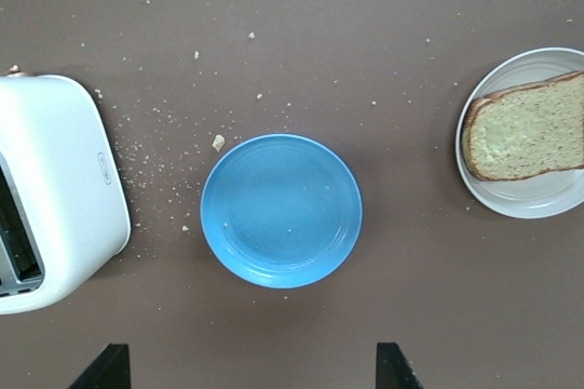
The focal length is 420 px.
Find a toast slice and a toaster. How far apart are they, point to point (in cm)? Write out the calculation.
Toast slice: pixel (526, 130), depth: about 48.0 cm
Toaster: pixel (24, 143), depth: about 36.4 cm
Difference across the image: about 50.9 cm
Depth difference = 48.0 - 36.4 = 11.6 cm
Distance = sqrt(difference across the image^2 + depth difference^2) = sqrt(50.9^2 + 11.6^2) = 52.2 cm
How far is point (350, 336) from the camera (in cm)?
58.1
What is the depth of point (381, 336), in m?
0.580
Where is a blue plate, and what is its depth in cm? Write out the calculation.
Position in the image: (281, 200)
Edge pixels: (225, 155), (337, 267)
Size in pixels = sqrt((337 - 225)^2 + (267 - 155)^2) = 158 px
Actual size: about 19.8 cm
Depth = focal length * actual size / size in pixels = 420 * 19.8 / 158 = 52.6 cm
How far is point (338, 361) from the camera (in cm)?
59.2
